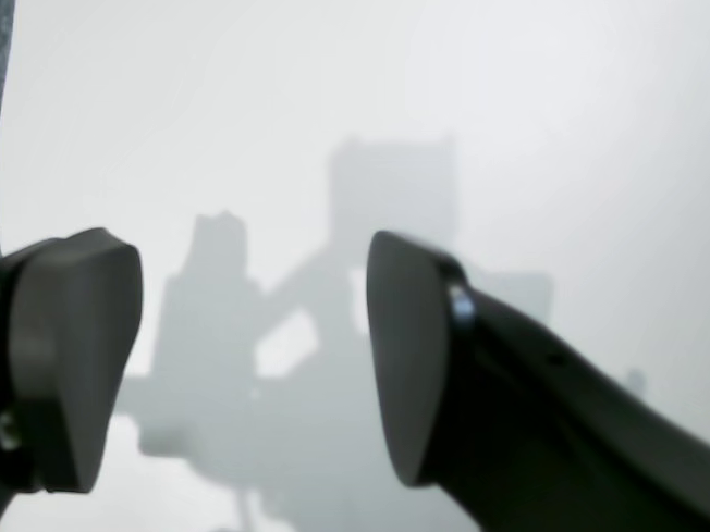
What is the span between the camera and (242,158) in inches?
8.51

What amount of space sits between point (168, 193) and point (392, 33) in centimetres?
10.1

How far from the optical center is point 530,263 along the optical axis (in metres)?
0.225

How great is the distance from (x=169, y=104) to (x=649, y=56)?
169 millimetres

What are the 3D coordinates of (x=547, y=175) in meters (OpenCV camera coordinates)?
(0.065, -0.031, 0.229)

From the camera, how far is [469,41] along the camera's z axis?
9.14 inches

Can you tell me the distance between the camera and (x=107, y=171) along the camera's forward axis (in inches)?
8.11

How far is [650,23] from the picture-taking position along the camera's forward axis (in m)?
0.236

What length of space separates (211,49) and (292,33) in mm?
30

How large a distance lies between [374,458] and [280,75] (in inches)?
5.62

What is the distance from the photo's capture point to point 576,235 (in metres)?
0.226

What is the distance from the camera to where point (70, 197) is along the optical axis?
7.96 inches

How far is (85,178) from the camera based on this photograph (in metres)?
0.204

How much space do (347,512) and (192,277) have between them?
100 millimetres

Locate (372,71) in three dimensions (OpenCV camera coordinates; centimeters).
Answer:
(0.5, -7.1, 22.8)

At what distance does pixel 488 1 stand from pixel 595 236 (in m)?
0.092

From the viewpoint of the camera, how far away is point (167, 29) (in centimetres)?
21.5

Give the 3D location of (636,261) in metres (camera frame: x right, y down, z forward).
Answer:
(0.093, -0.001, 0.226)
